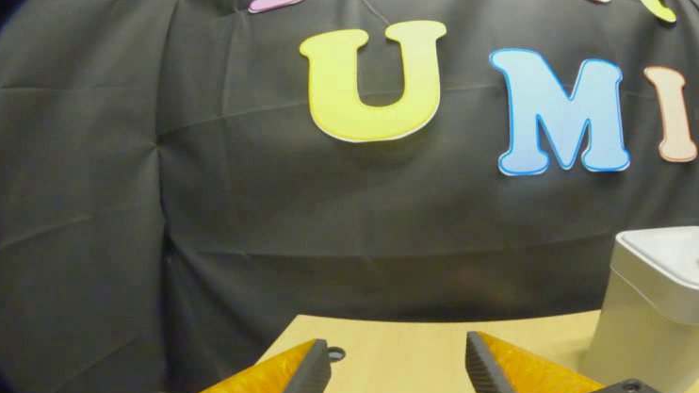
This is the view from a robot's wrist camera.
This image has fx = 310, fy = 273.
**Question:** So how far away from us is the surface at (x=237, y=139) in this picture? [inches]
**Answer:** Around 29.0 in

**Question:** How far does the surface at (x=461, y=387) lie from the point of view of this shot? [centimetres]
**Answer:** Around 41.7 cm

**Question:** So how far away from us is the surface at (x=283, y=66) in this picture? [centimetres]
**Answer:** Around 69.9 cm

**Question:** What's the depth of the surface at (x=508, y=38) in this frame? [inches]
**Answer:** Around 23.0 in

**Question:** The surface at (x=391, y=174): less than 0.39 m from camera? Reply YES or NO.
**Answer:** NO

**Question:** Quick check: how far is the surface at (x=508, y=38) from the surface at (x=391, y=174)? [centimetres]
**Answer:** Around 50.6 cm

